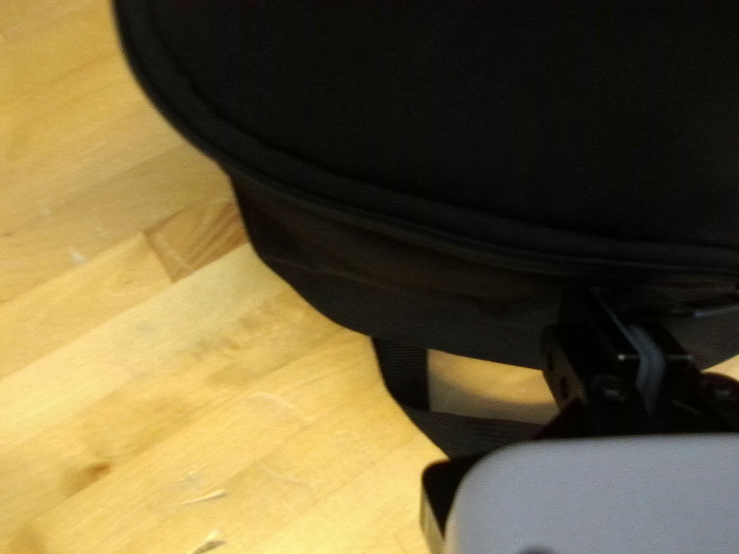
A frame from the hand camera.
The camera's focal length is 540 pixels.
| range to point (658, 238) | 134 millimetres |
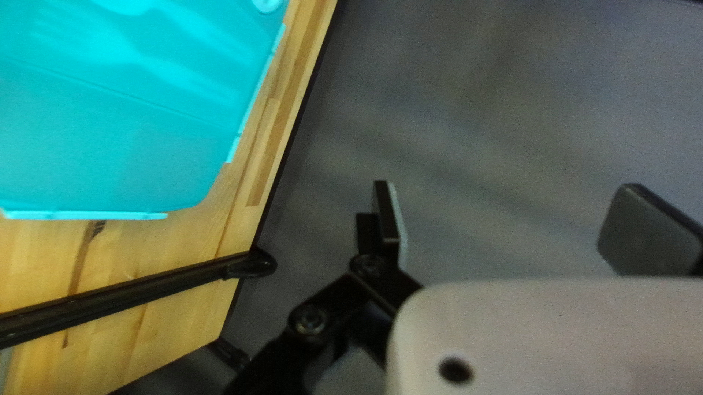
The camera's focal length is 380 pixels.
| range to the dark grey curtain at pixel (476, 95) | 580 millimetres |
